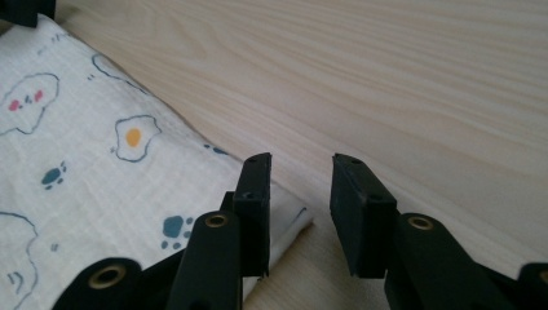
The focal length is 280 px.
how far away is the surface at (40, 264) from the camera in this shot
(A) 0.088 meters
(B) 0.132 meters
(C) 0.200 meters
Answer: B
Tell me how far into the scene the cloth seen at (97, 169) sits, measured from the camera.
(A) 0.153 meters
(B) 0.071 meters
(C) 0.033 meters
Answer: A
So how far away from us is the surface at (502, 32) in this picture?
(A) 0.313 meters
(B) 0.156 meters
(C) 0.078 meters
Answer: B
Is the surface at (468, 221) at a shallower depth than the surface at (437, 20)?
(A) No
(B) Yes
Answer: B
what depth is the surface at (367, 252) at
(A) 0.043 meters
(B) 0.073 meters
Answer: B
